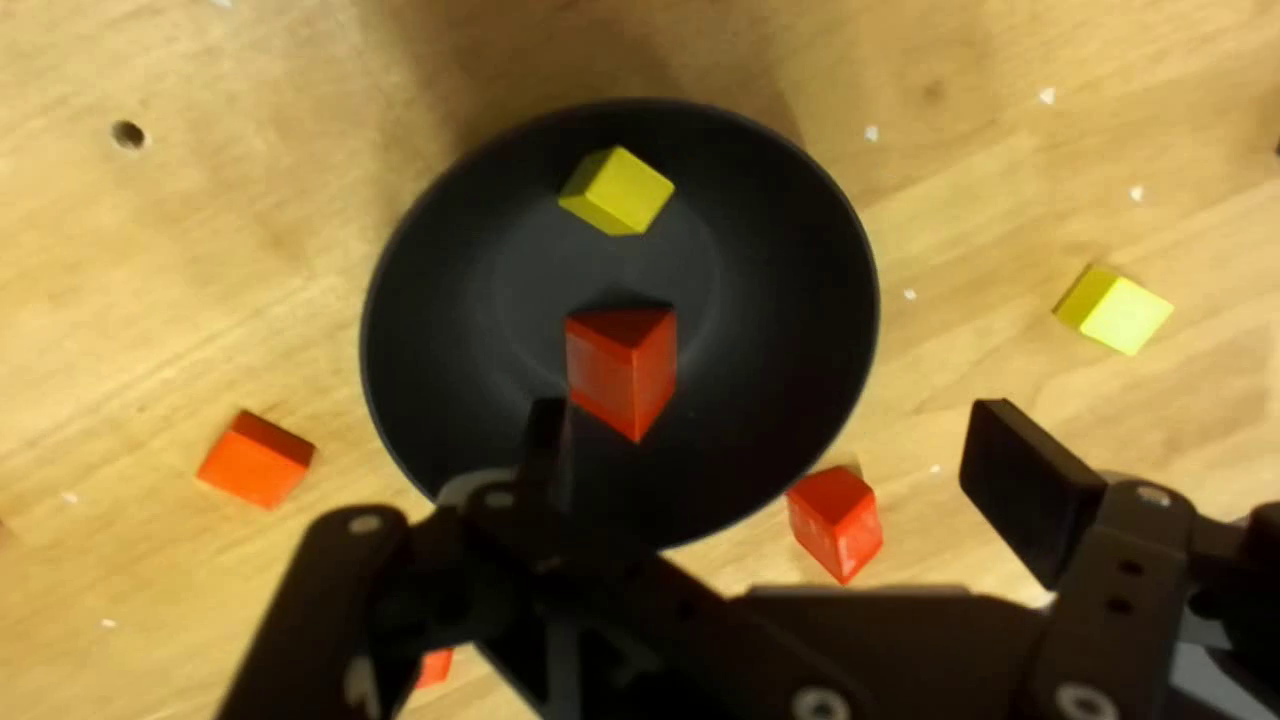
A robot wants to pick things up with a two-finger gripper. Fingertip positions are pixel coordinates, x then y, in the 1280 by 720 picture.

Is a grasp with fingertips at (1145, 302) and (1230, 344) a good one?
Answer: No

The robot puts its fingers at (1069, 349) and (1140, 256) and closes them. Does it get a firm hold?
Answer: Yes

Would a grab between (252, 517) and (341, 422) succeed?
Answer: Yes

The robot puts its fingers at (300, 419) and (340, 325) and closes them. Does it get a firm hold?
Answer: No

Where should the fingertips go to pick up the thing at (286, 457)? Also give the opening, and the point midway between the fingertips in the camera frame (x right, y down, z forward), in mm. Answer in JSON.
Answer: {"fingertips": [[191, 422], [324, 482]], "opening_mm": 56, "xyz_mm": [-159, 37, 304]}

